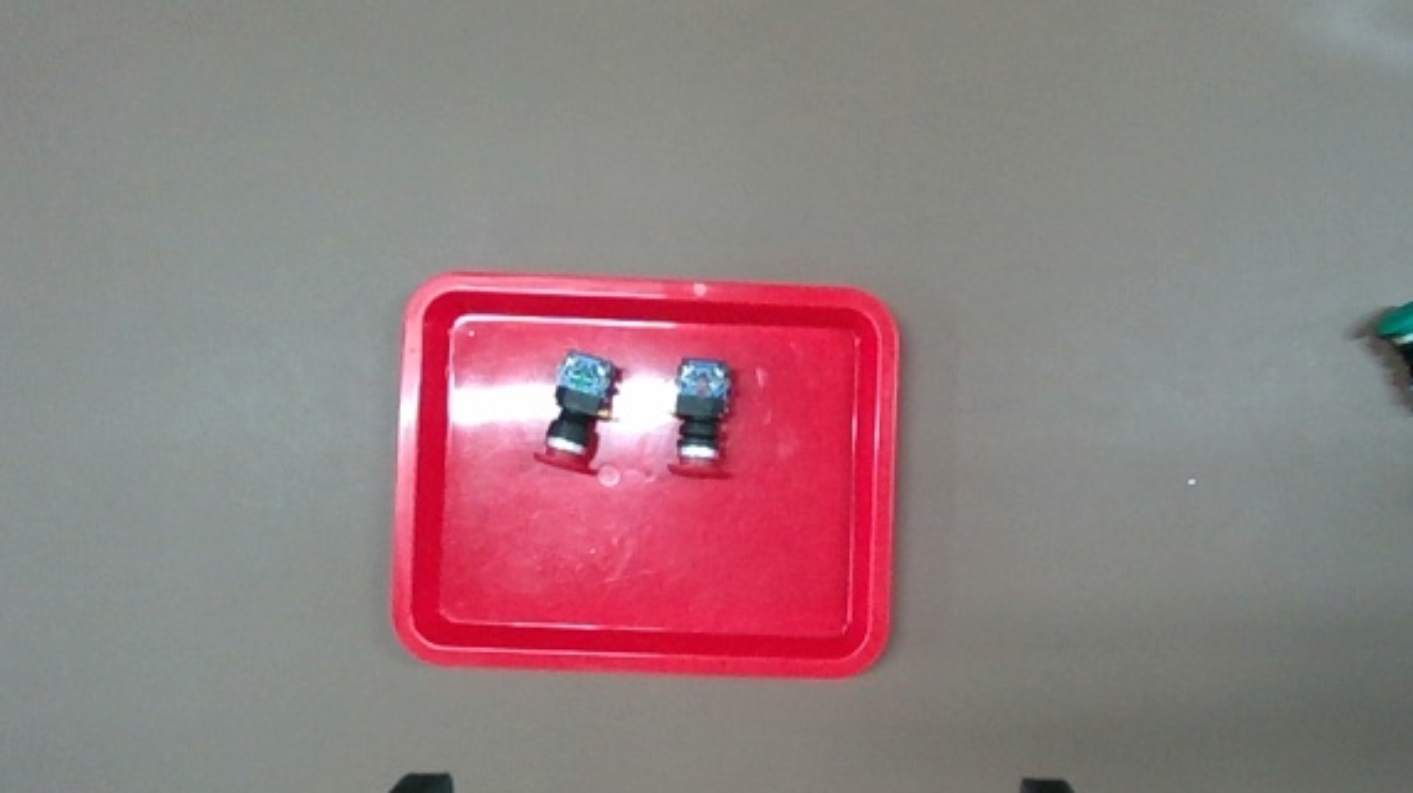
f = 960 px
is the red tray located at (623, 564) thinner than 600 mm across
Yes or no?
Yes
